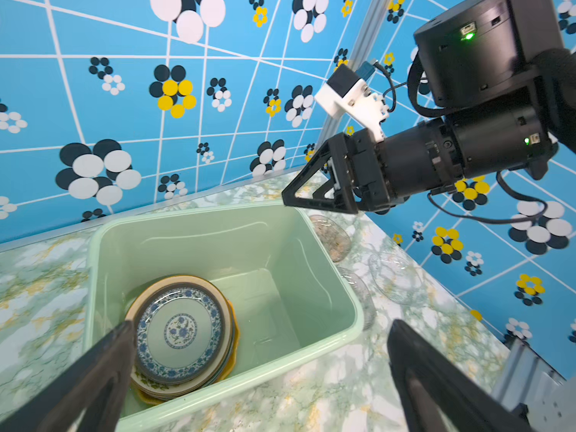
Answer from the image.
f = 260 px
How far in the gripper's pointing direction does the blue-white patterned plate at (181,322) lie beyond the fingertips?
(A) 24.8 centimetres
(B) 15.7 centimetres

(A)

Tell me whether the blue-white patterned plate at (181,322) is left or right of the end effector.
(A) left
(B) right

(A)

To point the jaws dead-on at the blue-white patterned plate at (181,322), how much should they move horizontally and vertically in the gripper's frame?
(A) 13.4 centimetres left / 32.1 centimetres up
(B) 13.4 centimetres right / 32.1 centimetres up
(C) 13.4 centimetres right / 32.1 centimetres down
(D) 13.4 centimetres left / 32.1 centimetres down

(D)

